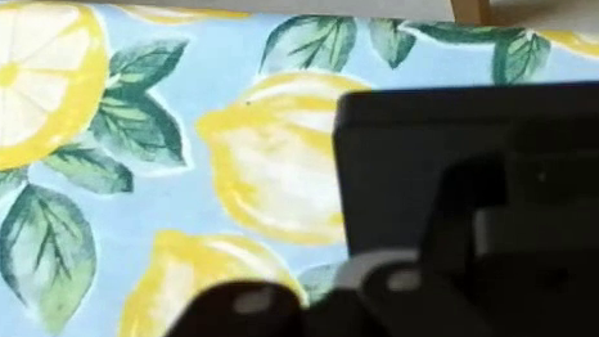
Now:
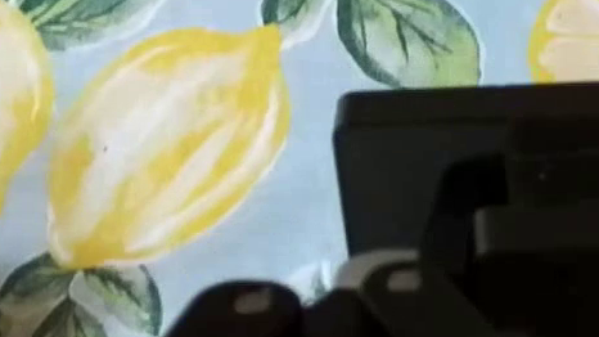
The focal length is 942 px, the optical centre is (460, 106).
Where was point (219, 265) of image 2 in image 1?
out of view
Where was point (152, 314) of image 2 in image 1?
out of view
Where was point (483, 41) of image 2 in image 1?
out of view
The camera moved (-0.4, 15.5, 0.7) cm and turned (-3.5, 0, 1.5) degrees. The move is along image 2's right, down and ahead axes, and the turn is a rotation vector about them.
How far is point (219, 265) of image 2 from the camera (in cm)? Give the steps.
Same point in image 1: out of view, so can't triangulate
Estimated depth ≈ 28.7 cm
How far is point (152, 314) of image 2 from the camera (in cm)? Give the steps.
Same point in image 1: out of view, so can't triangulate
Estimated depth ≈ 28.5 cm
